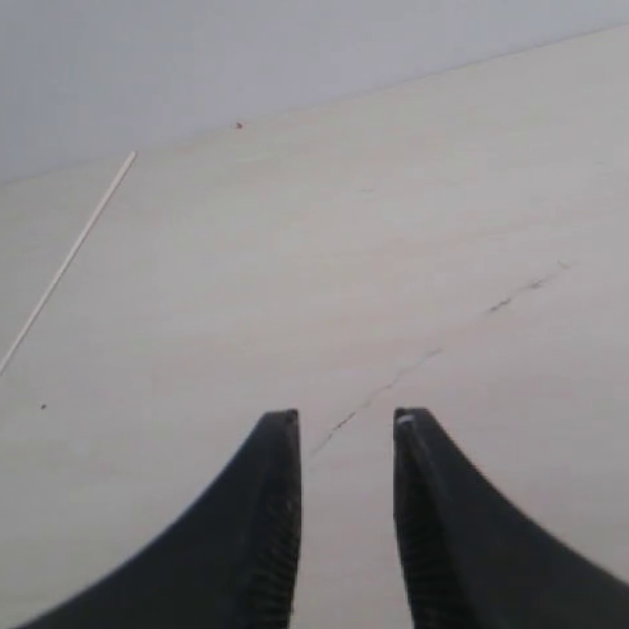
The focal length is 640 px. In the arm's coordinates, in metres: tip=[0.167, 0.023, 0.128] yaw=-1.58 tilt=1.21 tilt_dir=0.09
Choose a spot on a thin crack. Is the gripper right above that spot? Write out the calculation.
Thin crack: at (446, 349)
Where the gripper would land: below the picture
Offset right in the picture ≈ 0.013 m
Offset up in the picture ≈ 0.172 m
Picture right, in the arm's axes = (cos(yaw), sin(yaw)) = (cos(-1.58), sin(-1.58)) = (-0.009, -1.000)
Picture up, in the arm's axes = (-sin(yaw), cos(yaw)) = (1.000, -0.009)
Move = offset right × picture right + offset up × picture up = 0.013 × (-0.009, -1.000) + 0.172 × (1.000, -0.009) = (0.172, -0.015) m
Target = tip + move = (0.167, 0.023) + (0.172, -0.015) = (0.339, 0.008) m
Distance to move = √(0.172² + (-0.015)²) = 0.173 m
Lined up (within 0.02 m)? 0.173 ≥ 0.02, so no
